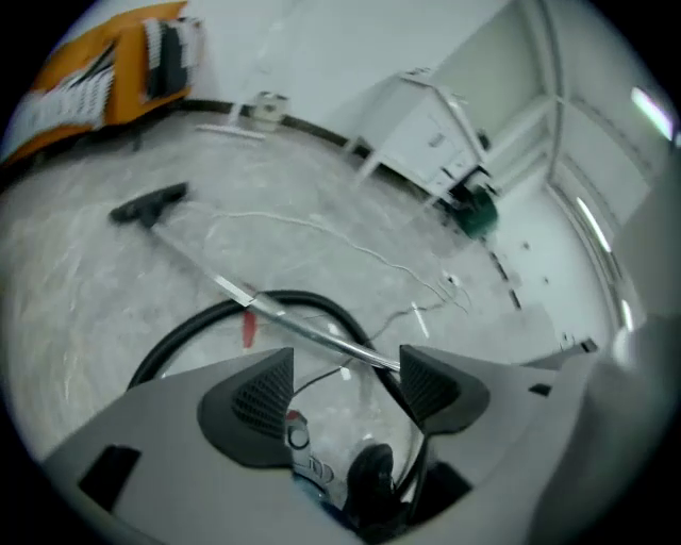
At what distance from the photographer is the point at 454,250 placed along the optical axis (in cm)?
140.5

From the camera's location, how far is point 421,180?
1224mm

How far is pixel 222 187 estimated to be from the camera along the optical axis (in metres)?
0.460

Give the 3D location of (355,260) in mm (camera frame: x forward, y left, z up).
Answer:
(615, -45, 46)

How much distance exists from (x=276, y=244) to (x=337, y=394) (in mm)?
460

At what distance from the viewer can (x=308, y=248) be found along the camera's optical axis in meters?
0.528

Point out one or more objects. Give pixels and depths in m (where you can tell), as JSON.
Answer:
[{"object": "thin white cable", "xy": [318, 227]}, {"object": "tube", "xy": [309, 331], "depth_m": 0.327}]

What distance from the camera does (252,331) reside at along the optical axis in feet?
1.087

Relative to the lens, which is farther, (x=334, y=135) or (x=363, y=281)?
(x=334, y=135)

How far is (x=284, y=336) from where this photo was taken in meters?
0.364

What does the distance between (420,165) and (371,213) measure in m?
0.721

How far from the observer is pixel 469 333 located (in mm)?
824

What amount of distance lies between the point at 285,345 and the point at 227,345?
134 millimetres

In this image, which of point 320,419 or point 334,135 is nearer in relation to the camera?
point 320,419

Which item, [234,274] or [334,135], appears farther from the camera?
[334,135]

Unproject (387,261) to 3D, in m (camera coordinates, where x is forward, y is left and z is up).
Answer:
(0.719, -0.200, 0.049)

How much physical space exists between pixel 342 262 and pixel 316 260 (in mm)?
98

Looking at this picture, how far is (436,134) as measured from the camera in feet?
2.687
